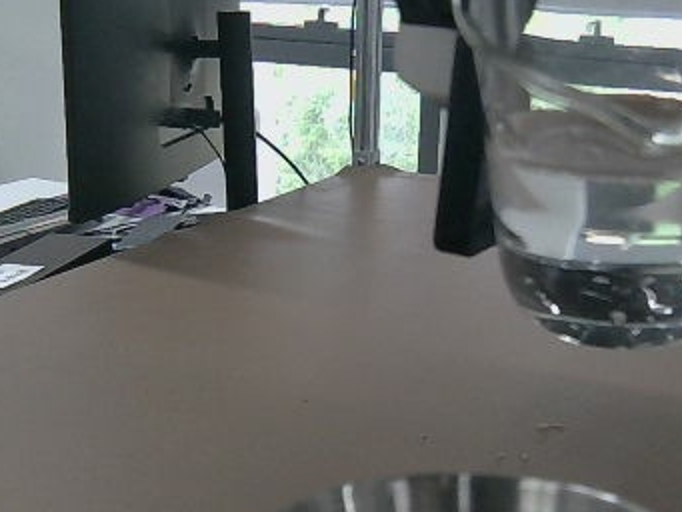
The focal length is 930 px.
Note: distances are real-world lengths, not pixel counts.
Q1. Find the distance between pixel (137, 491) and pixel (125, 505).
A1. About 15 millimetres.

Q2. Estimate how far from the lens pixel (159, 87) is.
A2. That's 1110 millimetres.

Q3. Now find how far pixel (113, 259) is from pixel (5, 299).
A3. 144 millimetres or so.

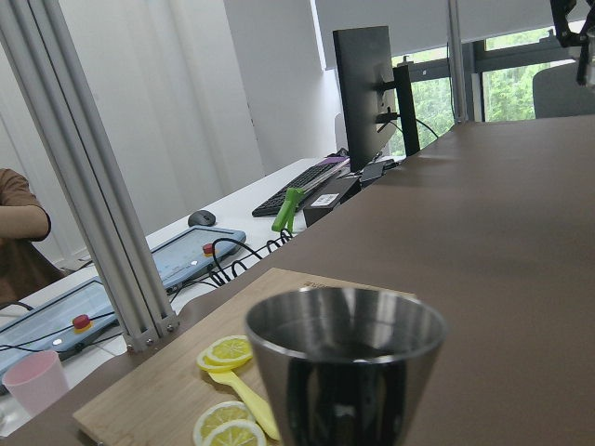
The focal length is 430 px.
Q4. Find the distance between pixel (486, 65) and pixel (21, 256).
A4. About 2597 millimetres.

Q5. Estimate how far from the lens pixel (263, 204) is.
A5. That's 1320 millimetres.

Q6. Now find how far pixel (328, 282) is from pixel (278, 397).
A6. 460 millimetres or so.

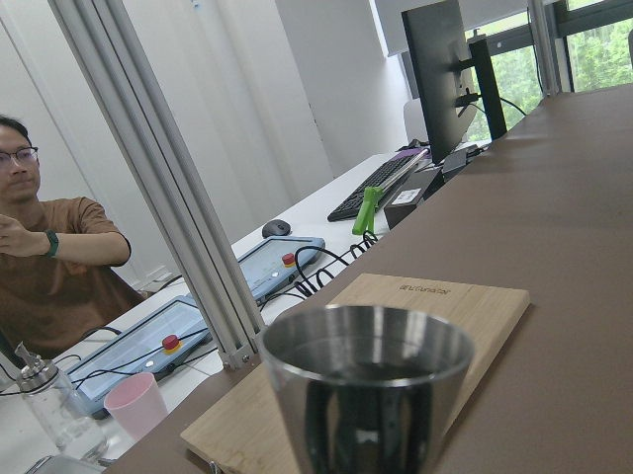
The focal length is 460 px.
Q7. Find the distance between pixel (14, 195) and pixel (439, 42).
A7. About 1183 millimetres.

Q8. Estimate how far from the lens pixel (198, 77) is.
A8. That's 2681 millimetres.

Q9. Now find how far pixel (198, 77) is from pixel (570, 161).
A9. 2312 millimetres or so.

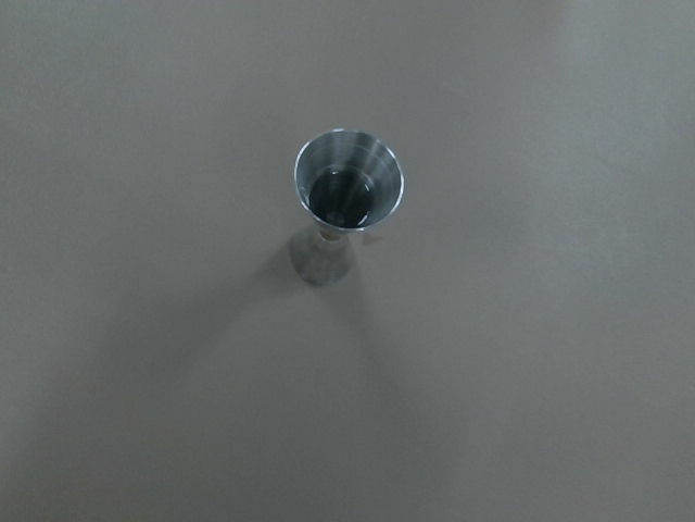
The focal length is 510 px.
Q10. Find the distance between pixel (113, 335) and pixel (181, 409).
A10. About 59 millimetres.

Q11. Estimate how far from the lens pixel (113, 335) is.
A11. That's 294 millimetres.

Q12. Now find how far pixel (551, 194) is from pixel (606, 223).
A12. 46 millimetres or so.

